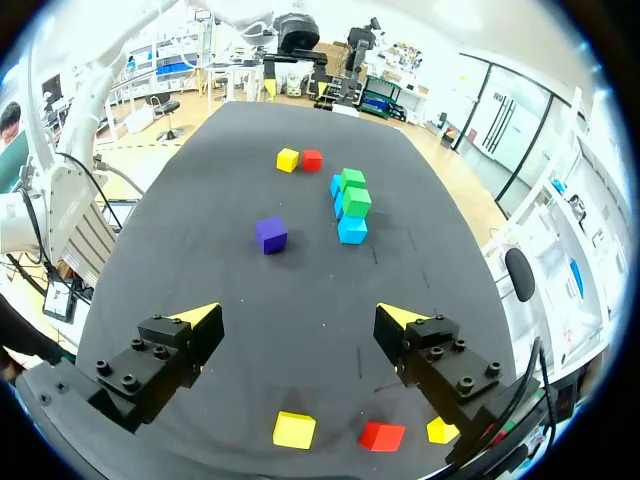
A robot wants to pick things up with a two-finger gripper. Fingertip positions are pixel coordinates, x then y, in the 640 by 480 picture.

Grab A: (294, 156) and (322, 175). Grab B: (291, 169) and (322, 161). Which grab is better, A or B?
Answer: A

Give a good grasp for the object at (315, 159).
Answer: [[296, 155], [329, 173]]

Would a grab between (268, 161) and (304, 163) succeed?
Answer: No

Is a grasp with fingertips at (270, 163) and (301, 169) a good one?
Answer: Yes

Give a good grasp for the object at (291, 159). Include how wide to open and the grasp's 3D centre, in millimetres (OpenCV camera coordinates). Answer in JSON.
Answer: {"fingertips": [[275, 159], [300, 168]], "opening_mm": 52, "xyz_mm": [-35, -130, 384]}

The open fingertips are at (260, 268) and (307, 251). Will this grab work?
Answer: No

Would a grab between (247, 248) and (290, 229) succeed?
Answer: Yes

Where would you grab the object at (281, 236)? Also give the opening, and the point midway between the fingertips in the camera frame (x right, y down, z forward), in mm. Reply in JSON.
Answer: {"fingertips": [[250, 245], [289, 233]], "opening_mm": 54, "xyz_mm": [-45, 9, 267]}

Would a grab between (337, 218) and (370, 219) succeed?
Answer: Yes

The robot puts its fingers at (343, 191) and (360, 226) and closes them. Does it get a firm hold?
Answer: No

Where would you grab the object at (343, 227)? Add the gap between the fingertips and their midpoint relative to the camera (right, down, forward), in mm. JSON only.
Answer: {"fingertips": [[335, 214], [370, 218]], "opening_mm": 52, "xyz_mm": [66, -23, 288]}

